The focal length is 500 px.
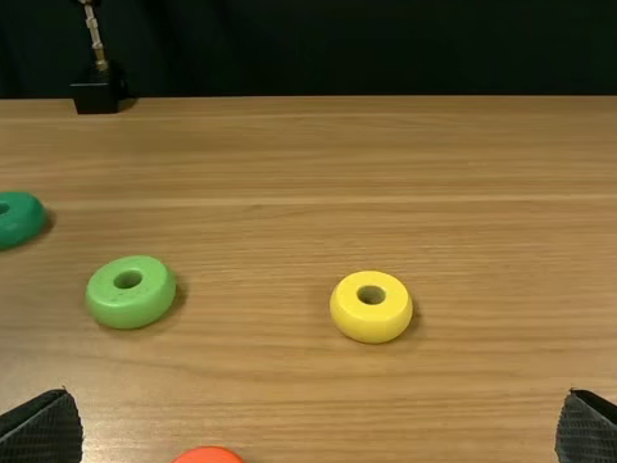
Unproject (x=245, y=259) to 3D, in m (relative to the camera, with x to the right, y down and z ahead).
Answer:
(-0.045, 0.020, 0.357)

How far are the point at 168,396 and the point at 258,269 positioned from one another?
110 millimetres

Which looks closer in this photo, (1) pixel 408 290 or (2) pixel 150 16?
(1) pixel 408 290

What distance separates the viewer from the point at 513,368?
27.6cm

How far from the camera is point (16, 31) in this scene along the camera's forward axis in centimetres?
67.0

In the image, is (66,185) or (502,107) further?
(502,107)

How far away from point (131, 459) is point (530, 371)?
0.21 metres

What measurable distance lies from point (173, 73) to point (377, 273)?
0.53 meters

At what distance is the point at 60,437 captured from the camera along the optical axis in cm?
9.0

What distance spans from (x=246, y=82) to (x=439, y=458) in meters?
0.59

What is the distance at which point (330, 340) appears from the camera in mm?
295

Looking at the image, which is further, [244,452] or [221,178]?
[221,178]

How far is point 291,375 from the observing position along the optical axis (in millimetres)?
275

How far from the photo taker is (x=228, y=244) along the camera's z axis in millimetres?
371

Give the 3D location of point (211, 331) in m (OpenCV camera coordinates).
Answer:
(-0.059, 0.061, 0.301)

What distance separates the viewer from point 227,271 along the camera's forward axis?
34.6cm

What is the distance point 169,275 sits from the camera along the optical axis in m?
0.32

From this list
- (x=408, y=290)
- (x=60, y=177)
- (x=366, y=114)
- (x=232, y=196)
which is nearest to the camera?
(x=408, y=290)

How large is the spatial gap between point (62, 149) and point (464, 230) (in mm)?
392

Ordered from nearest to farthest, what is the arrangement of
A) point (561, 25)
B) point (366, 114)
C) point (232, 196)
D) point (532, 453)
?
1. point (532, 453)
2. point (232, 196)
3. point (366, 114)
4. point (561, 25)

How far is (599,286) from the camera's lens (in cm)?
32.9

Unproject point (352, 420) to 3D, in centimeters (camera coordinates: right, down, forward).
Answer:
(2.2, 9.6, 25.2)

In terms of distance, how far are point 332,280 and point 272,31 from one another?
1.495ft
